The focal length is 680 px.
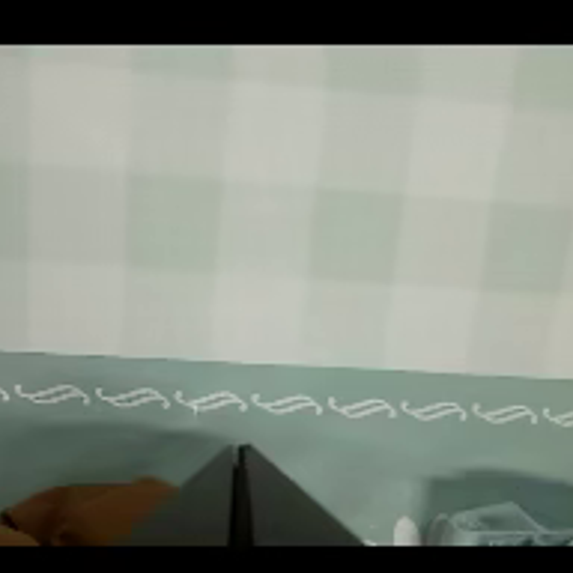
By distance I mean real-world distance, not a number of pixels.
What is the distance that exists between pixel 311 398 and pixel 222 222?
0.094 meters

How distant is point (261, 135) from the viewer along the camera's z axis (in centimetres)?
30.0

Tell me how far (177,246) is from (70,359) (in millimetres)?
71

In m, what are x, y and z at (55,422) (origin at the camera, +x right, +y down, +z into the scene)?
(-0.107, 0.063, 0.307)

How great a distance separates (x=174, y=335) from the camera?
310 mm

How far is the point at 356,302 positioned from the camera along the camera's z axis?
0.322 m

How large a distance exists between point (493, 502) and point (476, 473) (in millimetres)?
19

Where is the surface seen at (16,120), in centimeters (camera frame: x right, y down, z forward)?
(-11.2, -6.9, 28.1)

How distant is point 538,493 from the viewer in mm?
354

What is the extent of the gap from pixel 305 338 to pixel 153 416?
0.080 m

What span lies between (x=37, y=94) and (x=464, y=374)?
0.231m

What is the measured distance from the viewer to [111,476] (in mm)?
314

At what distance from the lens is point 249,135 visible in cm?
29.9

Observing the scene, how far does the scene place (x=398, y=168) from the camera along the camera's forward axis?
12.30 inches

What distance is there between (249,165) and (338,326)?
0.279 feet

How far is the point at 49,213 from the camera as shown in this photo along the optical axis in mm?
291

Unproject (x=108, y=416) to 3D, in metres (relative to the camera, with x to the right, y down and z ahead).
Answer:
(-0.083, 0.061, 0.311)

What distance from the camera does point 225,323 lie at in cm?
31.3
